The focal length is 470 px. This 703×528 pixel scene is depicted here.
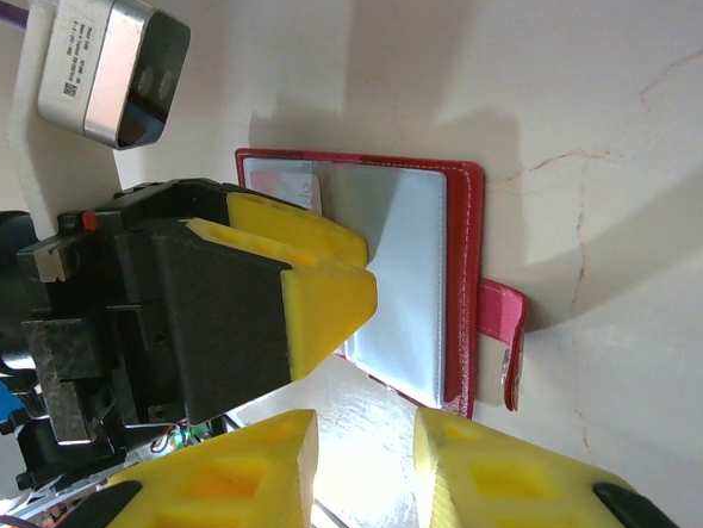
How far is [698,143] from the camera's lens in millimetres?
107

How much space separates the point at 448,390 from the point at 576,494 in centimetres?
12.2

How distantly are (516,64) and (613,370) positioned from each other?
0.309 ft

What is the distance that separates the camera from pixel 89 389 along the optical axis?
13.8cm

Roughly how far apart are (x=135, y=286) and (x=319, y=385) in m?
0.160

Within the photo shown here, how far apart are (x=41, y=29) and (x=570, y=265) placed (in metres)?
0.167

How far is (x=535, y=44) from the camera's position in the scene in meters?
0.129

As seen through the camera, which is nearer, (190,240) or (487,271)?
(190,240)

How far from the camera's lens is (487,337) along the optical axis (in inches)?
6.59

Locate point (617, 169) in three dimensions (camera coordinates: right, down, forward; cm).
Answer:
(7.0, -2.5, 12.1)

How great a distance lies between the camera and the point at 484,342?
16.9 centimetres

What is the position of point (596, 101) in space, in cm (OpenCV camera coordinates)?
(6.4, -4.3, 12.1)

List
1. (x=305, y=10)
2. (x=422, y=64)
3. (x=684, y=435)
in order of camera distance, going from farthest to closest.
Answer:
1. (x=305, y=10)
2. (x=422, y=64)
3. (x=684, y=435)

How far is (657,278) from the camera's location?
0.121 meters

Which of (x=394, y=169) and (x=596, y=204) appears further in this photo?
(x=394, y=169)

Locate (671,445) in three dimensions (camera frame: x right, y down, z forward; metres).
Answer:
(0.091, 0.051, 0.129)

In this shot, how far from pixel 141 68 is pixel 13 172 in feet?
1.998

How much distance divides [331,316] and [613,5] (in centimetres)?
11.0

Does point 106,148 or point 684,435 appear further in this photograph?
point 106,148

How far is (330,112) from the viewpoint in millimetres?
202

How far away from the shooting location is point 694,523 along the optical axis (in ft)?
0.428

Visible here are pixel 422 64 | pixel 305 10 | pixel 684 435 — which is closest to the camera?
pixel 684 435

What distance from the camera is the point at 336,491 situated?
293 mm
